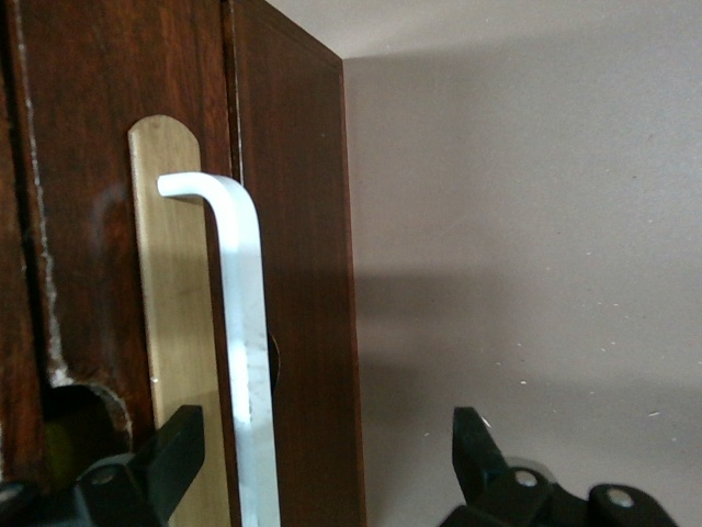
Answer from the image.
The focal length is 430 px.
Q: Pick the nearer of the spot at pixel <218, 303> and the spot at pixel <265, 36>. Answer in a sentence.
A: The spot at pixel <218, 303> is closest.
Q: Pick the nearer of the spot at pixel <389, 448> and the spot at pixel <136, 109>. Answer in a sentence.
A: The spot at pixel <136, 109> is closest.
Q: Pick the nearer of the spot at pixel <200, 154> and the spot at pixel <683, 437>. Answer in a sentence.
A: The spot at pixel <200, 154> is closest.
